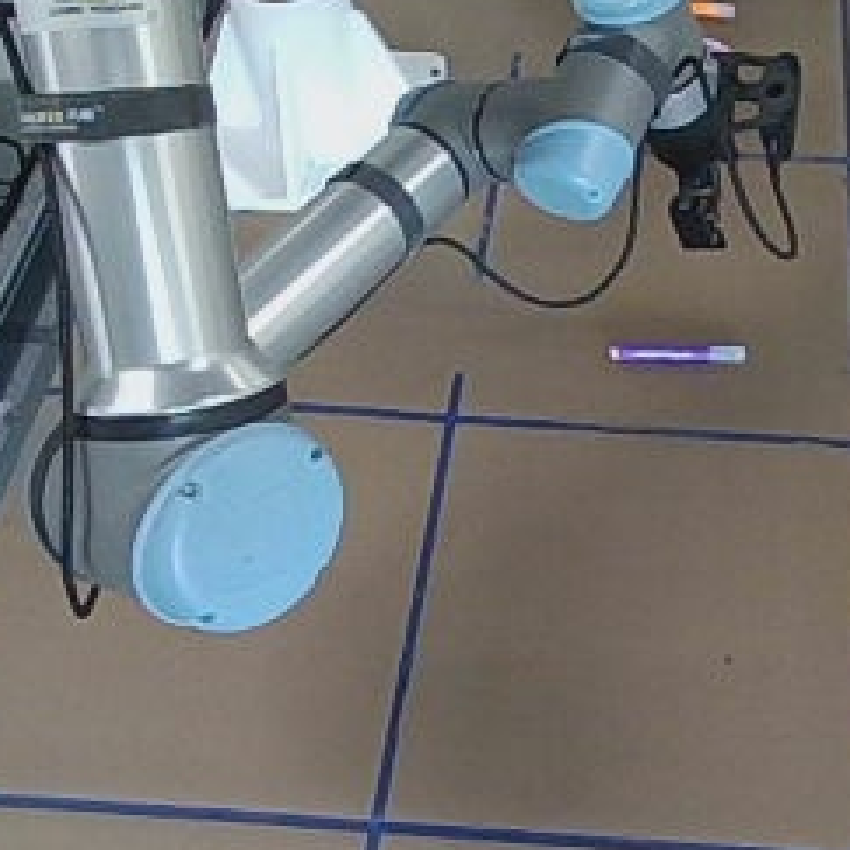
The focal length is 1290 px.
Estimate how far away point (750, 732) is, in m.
1.066
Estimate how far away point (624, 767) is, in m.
1.048
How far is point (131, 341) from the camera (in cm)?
65.6
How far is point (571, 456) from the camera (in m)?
1.226
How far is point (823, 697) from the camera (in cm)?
108.7
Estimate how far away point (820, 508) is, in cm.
119.7
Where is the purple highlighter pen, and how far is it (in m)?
(627, 351), 1.292 m
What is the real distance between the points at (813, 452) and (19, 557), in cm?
73.4
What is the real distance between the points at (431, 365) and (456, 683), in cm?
35.3
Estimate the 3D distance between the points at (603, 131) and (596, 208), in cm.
5.3
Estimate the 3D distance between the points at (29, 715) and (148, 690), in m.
0.097
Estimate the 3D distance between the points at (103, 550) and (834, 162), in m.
1.007
